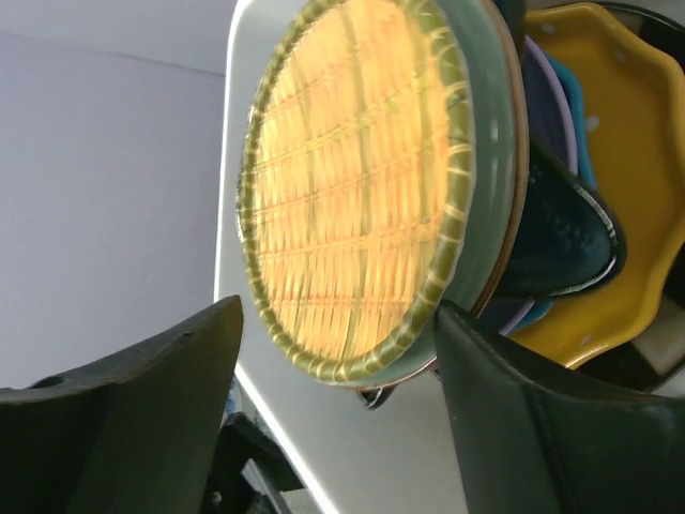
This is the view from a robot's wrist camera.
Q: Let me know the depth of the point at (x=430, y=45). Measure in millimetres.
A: 141 millimetres
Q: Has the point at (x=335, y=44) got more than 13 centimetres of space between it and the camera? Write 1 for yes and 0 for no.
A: 1
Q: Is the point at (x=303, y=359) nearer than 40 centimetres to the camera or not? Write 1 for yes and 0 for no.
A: 1
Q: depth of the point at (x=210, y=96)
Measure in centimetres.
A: 77.0 centimetres
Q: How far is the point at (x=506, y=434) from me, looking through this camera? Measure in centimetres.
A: 7.9 centimetres
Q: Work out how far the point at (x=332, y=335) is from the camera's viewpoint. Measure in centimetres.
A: 19.4 centimetres
